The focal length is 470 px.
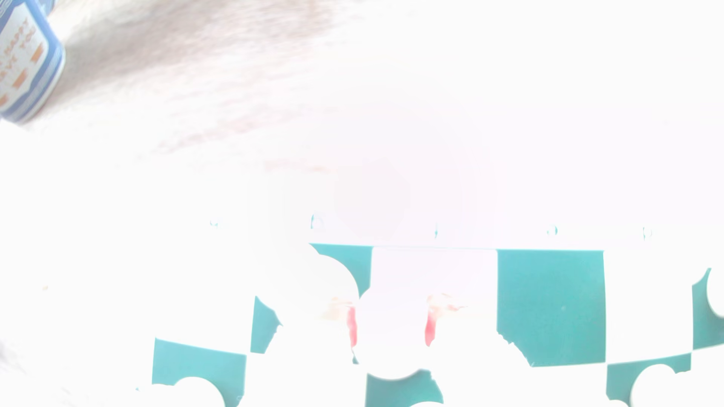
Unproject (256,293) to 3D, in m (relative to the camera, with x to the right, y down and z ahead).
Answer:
(-0.040, 0.026, 0.143)

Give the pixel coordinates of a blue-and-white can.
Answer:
[23,58]

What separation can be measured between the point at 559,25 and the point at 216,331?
0.597ft

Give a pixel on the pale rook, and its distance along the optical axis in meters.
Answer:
[391,337], 0.134 meters

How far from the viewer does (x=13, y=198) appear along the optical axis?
0.567 ft

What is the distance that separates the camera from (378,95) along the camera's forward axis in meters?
0.167

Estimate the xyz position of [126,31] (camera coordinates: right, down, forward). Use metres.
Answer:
(-0.142, -0.102, 0.203)

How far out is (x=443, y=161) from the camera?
6.09 inches

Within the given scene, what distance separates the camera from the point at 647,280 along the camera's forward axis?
0.132 meters

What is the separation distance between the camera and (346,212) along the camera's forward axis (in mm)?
151

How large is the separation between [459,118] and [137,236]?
0.419ft

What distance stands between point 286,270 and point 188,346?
0.044 meters

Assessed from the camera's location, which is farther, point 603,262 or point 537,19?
point 537,19

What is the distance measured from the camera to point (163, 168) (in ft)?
0.542

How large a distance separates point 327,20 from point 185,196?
0.095 metres

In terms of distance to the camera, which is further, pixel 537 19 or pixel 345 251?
pixel 537 19

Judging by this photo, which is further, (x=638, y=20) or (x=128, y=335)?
(x=638, y=20)

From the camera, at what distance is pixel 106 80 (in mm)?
190

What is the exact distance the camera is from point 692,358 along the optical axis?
4.68 inches
